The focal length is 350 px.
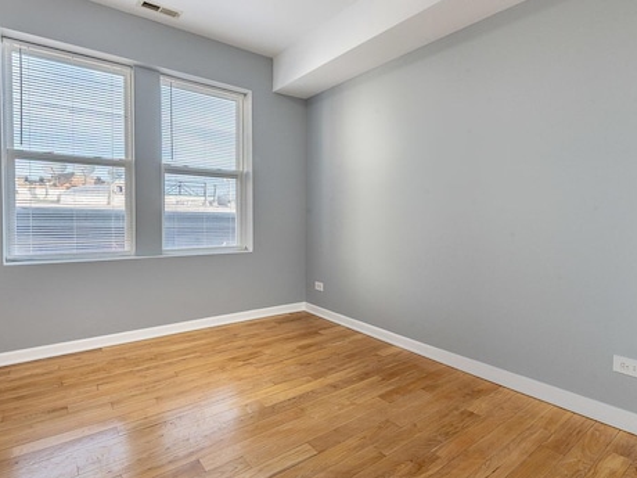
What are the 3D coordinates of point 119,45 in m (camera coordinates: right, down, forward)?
(-1.75, -1.71, 3.07)

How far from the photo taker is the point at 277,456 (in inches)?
67.7

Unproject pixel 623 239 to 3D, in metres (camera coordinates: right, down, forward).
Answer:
(1.68, 0.00, 1.94)

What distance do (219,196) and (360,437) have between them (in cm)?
280

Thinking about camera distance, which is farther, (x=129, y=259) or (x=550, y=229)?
(x=129, y=259)

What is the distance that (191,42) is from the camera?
3.42 meters

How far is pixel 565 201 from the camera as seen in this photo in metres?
2.16

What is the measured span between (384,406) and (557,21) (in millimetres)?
2592

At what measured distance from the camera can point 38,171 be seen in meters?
2.87

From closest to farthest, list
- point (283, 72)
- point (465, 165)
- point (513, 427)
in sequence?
point (513, 427)
point (465, 165)
point (283, 72)

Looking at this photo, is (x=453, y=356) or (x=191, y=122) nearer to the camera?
(x=453, y=356)

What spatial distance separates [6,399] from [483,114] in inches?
145

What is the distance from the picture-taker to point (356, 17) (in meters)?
2.90

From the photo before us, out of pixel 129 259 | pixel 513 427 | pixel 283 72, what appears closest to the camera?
pixel 513 427

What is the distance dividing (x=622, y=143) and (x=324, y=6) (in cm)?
242

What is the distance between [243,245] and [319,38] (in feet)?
7.50

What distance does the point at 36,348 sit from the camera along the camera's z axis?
283cm

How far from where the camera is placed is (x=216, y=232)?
12.7 feet

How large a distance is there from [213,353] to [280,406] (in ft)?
3.41

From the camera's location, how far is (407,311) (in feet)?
10.3

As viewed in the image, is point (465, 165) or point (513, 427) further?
point (465, 165)

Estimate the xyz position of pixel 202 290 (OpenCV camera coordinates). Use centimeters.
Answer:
(-119, 52, 366)

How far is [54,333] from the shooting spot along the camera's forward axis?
2.89 metres
